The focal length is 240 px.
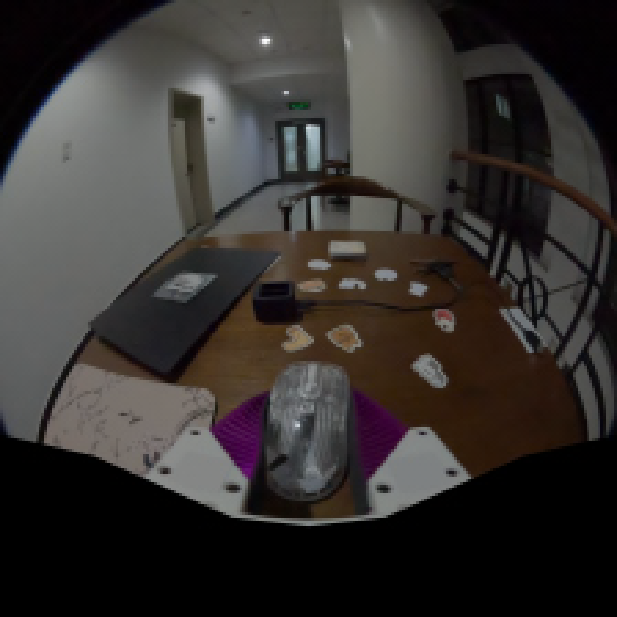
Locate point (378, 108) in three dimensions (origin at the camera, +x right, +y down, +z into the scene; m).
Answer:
(0.420, -1.197, 1.019)

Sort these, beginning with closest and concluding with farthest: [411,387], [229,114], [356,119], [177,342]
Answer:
[411,387]
[177,342]
[356,119]
[229,114]

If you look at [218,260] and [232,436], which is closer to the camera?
[232,436]

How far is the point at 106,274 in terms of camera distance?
1.374 meters

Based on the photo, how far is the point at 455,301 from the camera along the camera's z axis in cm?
31.7

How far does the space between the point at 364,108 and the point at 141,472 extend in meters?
1.777

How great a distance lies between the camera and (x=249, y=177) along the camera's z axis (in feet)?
15.279

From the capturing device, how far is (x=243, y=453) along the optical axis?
0.275 feet

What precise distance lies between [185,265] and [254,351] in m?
0.279

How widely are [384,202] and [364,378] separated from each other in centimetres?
153.8

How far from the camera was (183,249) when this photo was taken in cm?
52.1

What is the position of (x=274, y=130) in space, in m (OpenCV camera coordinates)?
(-0.922, -4.674, 5.051)

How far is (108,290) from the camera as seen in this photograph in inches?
56.10

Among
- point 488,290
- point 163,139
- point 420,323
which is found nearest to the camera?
point 420,323

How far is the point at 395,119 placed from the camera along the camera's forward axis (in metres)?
0.995

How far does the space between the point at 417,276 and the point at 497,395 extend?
0.245 metres

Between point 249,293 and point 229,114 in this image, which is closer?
point 249,293

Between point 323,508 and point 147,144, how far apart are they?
2.678 metres

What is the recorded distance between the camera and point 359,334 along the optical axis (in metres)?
0.272

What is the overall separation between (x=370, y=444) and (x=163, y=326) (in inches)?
11.11

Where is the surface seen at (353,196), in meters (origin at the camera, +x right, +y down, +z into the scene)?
(0.336, -0.827, 1.649)

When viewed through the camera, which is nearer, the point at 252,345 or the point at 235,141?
the point at 252,345

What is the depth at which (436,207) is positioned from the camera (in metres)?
1.207
